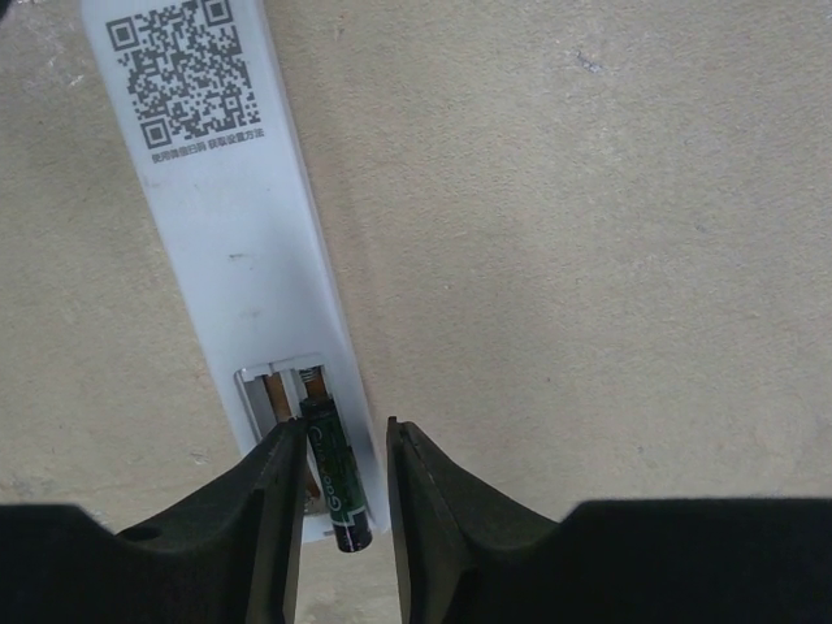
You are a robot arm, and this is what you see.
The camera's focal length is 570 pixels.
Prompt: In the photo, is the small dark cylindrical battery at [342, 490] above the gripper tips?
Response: no

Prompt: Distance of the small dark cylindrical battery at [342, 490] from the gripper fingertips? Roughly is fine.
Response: 2 cm

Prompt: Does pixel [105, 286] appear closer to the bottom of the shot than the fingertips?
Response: no

